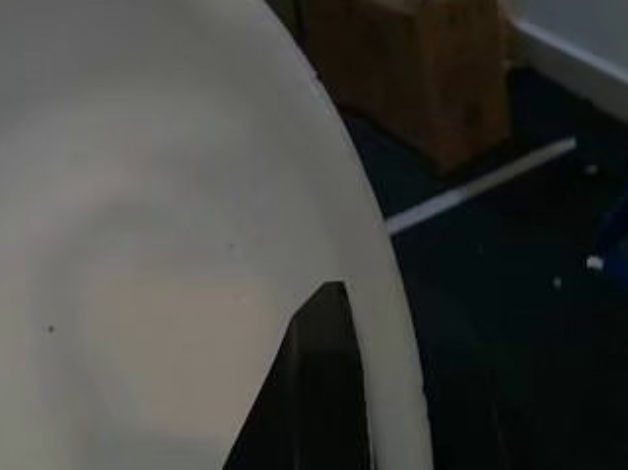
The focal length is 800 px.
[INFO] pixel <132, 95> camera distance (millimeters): 114
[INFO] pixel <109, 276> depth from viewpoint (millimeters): 124
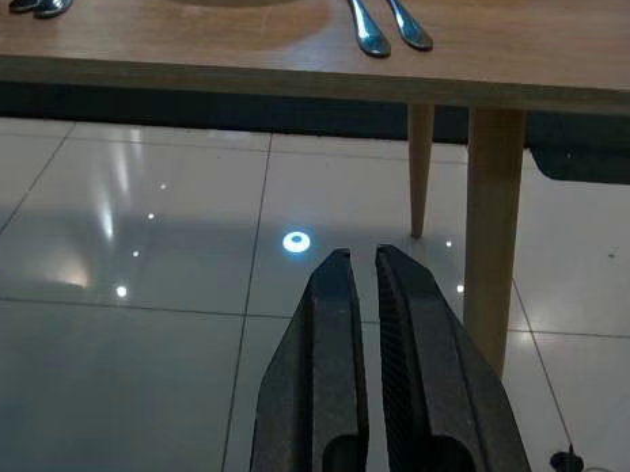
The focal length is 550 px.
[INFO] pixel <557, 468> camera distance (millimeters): 918
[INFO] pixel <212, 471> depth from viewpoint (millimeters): 875
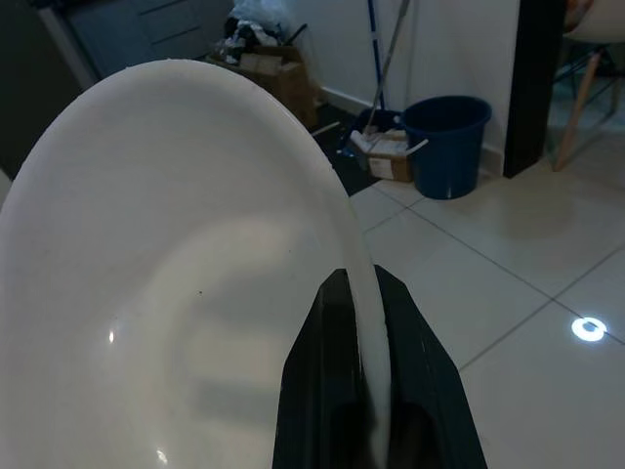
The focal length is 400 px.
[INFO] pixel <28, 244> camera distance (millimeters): 129
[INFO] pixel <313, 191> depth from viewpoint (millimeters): 76
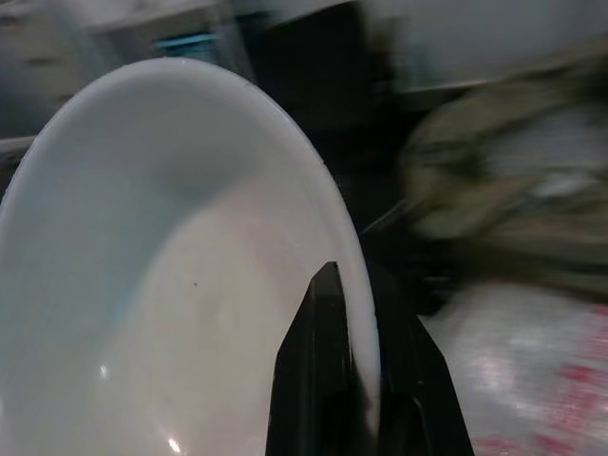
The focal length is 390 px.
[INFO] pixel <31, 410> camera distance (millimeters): 134
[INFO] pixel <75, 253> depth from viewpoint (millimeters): 141
